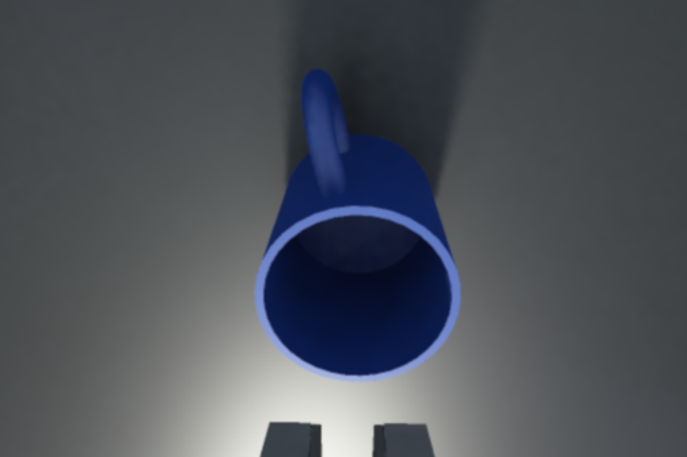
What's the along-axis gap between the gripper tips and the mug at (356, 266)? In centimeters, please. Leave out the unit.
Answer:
16.7
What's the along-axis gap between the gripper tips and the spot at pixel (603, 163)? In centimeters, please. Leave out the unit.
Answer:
17.2
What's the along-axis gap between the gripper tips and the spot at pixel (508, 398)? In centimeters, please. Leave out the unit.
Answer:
16.5
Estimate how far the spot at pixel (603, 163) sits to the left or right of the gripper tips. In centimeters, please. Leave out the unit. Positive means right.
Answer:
+11.8
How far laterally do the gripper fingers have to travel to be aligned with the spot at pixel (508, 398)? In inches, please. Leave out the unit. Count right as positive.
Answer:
+3.9
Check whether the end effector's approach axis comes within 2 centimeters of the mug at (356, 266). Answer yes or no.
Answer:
no
